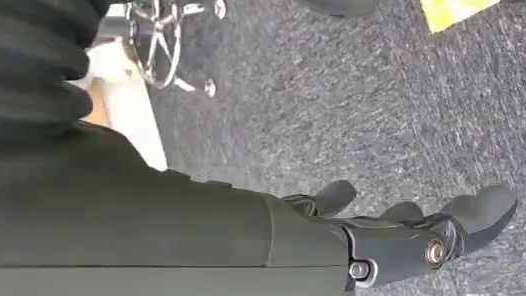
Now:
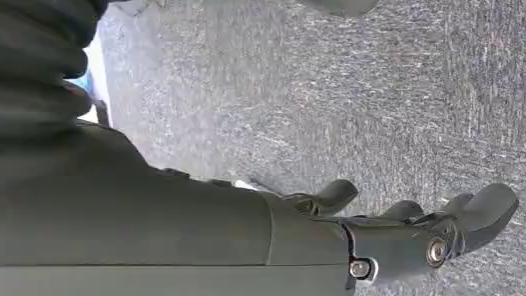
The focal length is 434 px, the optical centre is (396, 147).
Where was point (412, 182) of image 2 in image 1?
[432, 288]
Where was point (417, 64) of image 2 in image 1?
[399, 169]
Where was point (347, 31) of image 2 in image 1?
[323, 163]
